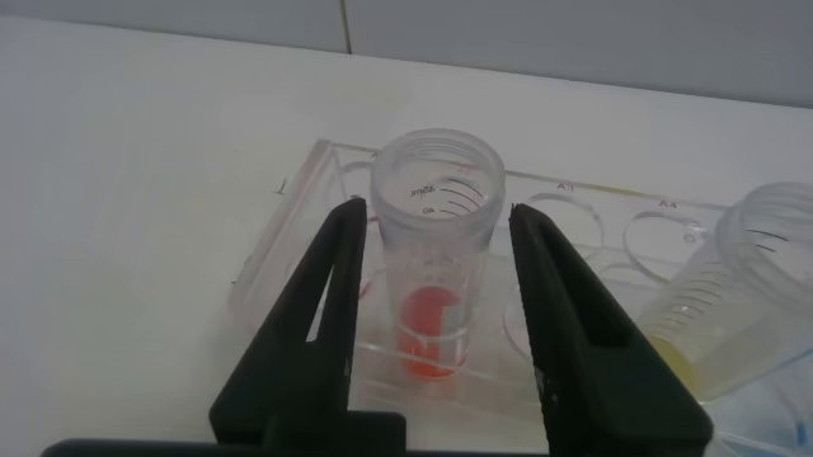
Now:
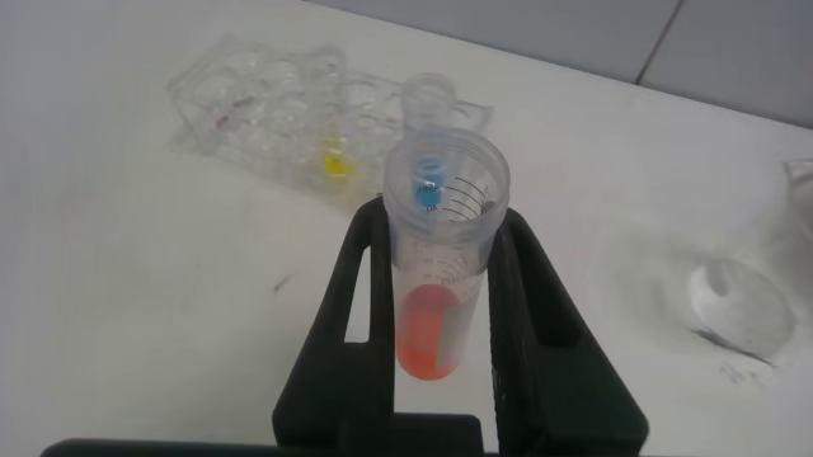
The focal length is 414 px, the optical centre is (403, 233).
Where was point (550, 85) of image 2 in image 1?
[796, 138]
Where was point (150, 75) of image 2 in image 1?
[130, 209]
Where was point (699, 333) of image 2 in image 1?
out of view
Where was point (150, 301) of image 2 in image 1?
out of view
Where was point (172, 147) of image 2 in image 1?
[208, 362]
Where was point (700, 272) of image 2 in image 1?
out of view
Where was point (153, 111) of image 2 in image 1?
[150, 281]
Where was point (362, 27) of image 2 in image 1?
[454, 82]
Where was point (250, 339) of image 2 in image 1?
out of view
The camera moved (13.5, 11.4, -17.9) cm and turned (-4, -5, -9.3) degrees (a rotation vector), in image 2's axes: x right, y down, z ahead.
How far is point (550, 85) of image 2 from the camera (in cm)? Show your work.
Match in image 1: (796, 138)
Lens distortion: small
Corrected for the turn = (796, 138) rotated by (4, 5, 9.3) degrees = (892, 172)
Shift in x = 892 - 550 = 342 px
Pixels from centre = 892 - 403 = 489 px
Depth = (focal length * move right - pixels from centre * move ahead) / shift = (414 * 13.5 - 489 * (-17.9)) / 342 = (5589 - (-8753.1)) / 342 = 14342.1 / 342 = 41.9 cm
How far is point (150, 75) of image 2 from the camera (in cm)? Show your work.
Match in image 1: (130, 209)
Lens distortion: small
Corrected for the turn = (130, 209) rotated by (4, 5, 9.3) degrees = (186, 143)
Shift in y = 143 - 75 = 68 px
Pixels from centre = 143 - 233 = -90 px
Depth = (focal length * move down - pixels from centre * move ahead) / shift = (414 * 11.4 - (-90) * (-17.9)) / 68 = (4719.6 - 1611) / 68 = 3108.6 / 68 = 45.7 cm
